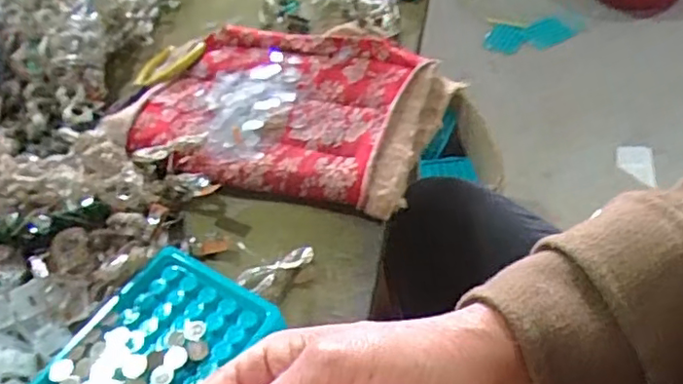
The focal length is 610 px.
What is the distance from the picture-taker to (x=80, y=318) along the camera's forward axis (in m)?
0.38

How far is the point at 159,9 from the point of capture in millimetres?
601

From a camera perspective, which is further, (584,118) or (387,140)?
(584,118)

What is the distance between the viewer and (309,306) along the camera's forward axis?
373mm

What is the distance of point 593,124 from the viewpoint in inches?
56.45

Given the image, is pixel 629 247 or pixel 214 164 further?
pixel 214 164

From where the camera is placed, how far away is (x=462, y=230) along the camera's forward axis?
1.595 ft

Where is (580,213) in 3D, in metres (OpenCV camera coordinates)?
(0.512, 0.047, 1.305)

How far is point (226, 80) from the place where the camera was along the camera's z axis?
0.49 meters

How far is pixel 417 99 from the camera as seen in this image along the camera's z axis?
458 millimetres

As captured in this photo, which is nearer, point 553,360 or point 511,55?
point 553,360

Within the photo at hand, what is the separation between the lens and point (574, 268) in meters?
0.25

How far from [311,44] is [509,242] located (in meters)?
0.23

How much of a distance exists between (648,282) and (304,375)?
14.3 cm

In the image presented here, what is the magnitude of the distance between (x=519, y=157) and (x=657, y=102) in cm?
37.6

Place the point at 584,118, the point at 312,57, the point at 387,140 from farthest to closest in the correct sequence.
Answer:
the point at 584,118
the point at 312,57
the point at 387,140

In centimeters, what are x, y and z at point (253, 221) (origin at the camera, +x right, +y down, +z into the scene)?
(-6.1, 2.0, 41.9)

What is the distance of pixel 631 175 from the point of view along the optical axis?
1291mm

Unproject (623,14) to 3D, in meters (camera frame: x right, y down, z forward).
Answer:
(0.723, -0.456, 1.563)

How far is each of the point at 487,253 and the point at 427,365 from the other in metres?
0.28

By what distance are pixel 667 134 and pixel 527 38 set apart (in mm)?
412

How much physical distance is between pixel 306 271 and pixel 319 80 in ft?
0.56

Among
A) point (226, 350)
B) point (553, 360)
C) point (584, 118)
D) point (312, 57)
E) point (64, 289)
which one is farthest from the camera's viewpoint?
point (584, 118)
